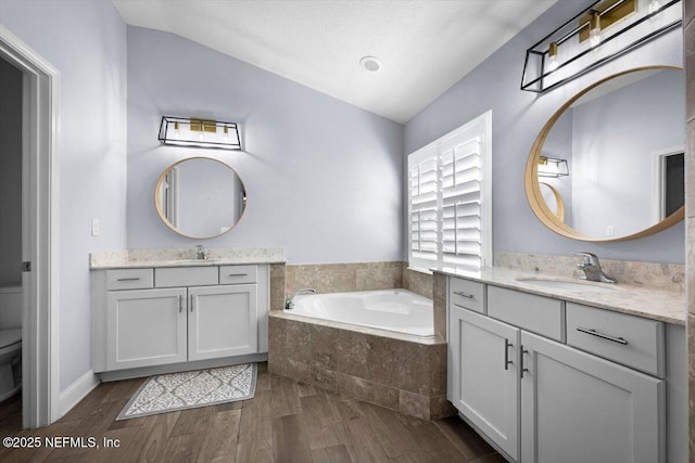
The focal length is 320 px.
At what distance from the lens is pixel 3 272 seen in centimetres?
241

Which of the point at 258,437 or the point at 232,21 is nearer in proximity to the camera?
the point at 258,437

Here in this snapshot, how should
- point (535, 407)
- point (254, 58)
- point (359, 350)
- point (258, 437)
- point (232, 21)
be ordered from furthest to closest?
1. point (254, 58)
2. point (232, 21)
3. point (359, 350)
4. point (258, 437)
5. point (535, 407)

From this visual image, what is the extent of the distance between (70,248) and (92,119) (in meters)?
0.91

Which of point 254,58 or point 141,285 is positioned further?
point 254,58

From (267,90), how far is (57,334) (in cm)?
245

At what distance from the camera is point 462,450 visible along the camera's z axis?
4.97 ft

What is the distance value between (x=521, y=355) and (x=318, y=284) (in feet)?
6.81

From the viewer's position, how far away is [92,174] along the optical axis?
2156 mm

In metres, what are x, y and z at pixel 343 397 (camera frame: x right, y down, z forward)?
(-0.02, 1.07, 2.03)

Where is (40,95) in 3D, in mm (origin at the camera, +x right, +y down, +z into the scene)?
(-1653, -731, 1707)

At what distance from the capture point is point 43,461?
146 cm

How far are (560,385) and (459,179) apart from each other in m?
1.65

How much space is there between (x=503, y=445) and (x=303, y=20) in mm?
2726

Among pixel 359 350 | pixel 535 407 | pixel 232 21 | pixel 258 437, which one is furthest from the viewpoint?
pixel 232 21

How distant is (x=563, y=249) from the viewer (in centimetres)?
170

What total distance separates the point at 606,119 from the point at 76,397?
3330 mm

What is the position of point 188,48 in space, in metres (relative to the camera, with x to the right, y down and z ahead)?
(-1.43, -1.64, 2.84)

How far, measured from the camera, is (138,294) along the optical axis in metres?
2.26

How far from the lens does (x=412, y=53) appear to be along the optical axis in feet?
7.57

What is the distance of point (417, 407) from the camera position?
5.85 feet

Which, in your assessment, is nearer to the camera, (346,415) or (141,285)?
(346,415)

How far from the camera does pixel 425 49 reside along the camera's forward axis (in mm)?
2234
